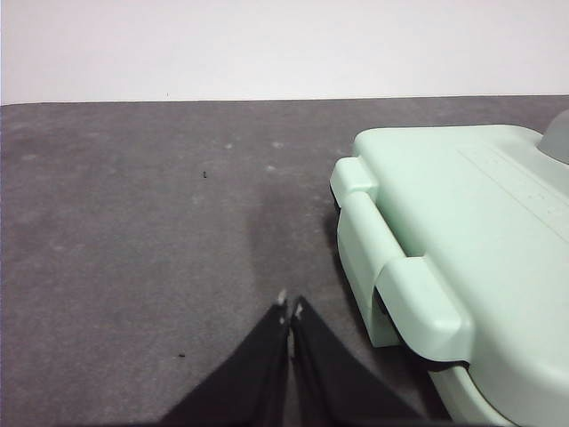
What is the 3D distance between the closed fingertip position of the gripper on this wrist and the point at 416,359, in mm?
90

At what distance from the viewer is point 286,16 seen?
637 millimetres

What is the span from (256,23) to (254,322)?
519mm

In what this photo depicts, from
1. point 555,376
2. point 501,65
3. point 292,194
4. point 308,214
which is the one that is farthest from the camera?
point 501,65

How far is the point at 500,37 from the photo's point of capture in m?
0.708

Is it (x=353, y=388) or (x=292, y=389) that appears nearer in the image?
(x=353, y=388)

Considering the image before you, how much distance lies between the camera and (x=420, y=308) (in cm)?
18.3

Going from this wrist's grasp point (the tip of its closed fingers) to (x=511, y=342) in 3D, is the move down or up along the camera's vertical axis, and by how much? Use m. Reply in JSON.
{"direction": "down", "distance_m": 0.021}

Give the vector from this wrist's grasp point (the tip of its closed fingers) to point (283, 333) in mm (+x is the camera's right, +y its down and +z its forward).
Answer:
(-3, -1, -27)

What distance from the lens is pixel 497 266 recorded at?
19.4 cm

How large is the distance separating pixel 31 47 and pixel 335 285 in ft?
1.963

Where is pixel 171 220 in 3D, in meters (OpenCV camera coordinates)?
(-0.111, 0.006, 0.374)

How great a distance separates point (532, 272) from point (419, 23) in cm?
60.3

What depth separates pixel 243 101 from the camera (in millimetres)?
688

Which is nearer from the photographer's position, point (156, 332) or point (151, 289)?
point (156, 332)

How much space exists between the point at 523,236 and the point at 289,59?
0.546m

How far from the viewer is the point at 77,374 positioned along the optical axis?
23.7 cm

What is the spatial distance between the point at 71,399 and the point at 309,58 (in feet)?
1.969

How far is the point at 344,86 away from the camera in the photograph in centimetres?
71.3

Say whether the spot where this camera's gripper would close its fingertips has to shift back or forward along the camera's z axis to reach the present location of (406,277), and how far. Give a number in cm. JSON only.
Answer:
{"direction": "forward", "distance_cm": 7.6}

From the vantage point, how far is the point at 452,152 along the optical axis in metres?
0.306

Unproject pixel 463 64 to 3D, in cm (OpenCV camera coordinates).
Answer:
(30.7, -26.7, 72.5)

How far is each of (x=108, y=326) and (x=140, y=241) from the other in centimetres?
9.3

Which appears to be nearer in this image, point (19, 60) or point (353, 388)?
point (353, 388)

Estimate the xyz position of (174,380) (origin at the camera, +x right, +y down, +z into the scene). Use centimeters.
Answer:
(-6.8, 9.7, 23.6)

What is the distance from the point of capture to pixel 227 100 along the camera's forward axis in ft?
2.265

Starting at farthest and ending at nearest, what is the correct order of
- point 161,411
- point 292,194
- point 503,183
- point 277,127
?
point 277,127, point 292,194, point 503,183, point 161,411
